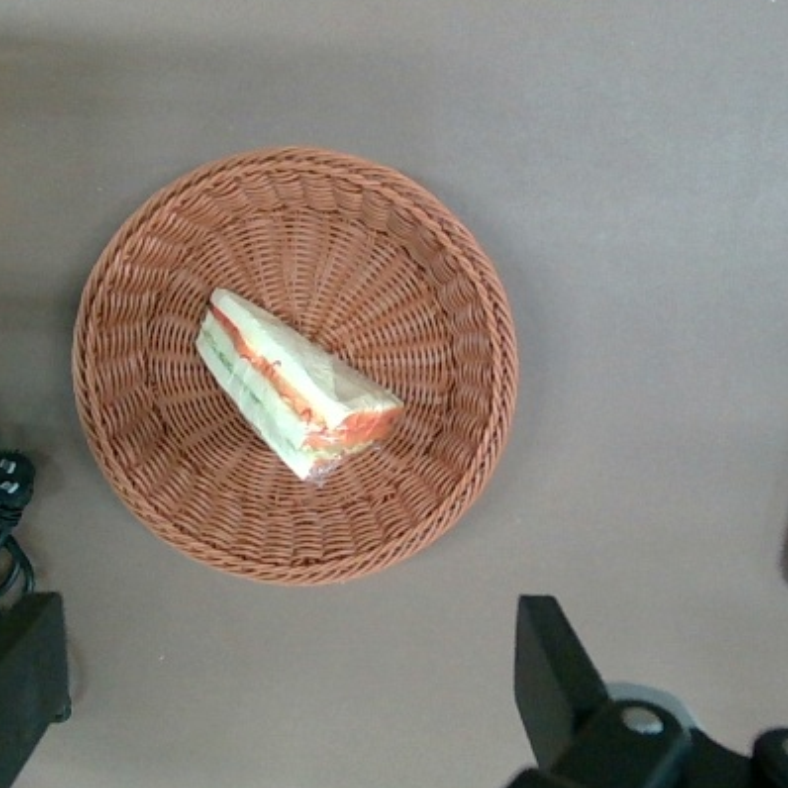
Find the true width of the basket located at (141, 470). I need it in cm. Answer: roughly 29.3 cm
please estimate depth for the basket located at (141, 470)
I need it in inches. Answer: 21.1 in, roughly.
